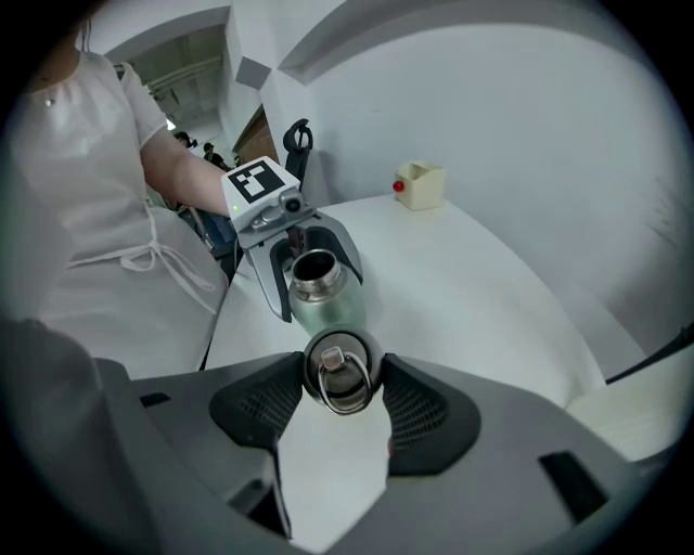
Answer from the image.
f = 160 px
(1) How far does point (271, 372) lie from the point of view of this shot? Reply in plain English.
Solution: Point (271, 372) sits 6.3 cm from the camera.
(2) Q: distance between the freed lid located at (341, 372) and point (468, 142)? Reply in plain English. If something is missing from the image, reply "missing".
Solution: The distance separating the freed lid located at (341, 372) and point (468, 142) is roughly 70.3 cm.
